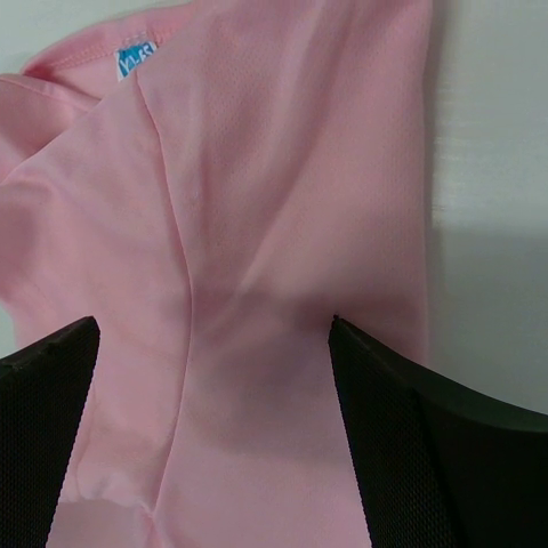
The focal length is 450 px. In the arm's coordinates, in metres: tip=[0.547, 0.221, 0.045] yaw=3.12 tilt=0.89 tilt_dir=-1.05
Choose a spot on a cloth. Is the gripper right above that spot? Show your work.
Cloth: pixel (216, 200)
Going straight down, the gripper lands at: (236, 319)
Offset right in the picture ≈ -0.007 m
Offset up in the picture ≈ 0.043 m
Picture right, in the arm's axes = (cos(yaw), sin(yaw)) = (cos(3.12), sin(3.12)) = (-1.000, 0.022)
Picture up, in the arm's axes = (-sin(yaw), cos(yaw)) = (-0.022, -1.000)
Move = offset right × picture right + offset up × picture up = -0.007 × (-1.000, 0.022) + 0.043 × (-0.022, -1.000) = (0.006, -0.043) m
Target = tip + move = (0.547, 0.221) + (0.006, -0.043) = (0.553, 0.178) m
Distance to move = √(0.006² + (-0.043)²) = 0.043 m
Lined up (within 0.02 m)? 0.043 ≥ 0.02, so no
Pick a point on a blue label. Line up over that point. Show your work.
Blue label: pixel (130, 57)
Going straight down, the gripper lands at: (236, 319)
Offset right in the picture ≈ -0.053 m
Offset up in the picture ≈ 0.100 m
Picture right, in the arm's axes = (cos(yaw), sin(yaw)) = (cos(3.12), sin(3.12)) = (-1.000, 0.022)
Picture up, in the arm's axes = (-sin(yaw), cos(yaw)) = (-0.022, -1.000)
Move = offset right × picture right + offset up × picture up = -0.053 × (-1.000, 0.022) + 0.100 × (-0.022, -1.000) = (0.051, -0.101) m
Target = tip + move = (0.547, 0.221) + (0.051, -0.101) = (0.598, 0.120) m
Distance to move = √(0.051² + (-0.101)²) = 0.113 m
Lined up to begin with (within 0.02 m)? 0.113 ≥ 0.02, so no
